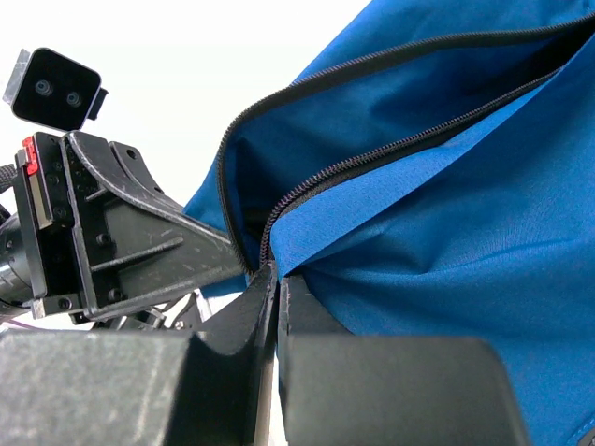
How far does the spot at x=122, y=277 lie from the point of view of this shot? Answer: 18.1 centimeters.
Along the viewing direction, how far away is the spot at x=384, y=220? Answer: 15.2 centimeters.
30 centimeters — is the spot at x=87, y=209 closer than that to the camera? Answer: Yes.
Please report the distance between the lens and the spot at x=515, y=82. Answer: 19.1 centimeters.
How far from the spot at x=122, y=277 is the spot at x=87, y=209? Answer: 4.0 centimeters.
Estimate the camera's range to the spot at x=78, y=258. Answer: 17.7 centimeters.
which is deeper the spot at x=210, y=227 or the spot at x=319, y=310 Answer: The spot at x=210, y=227.
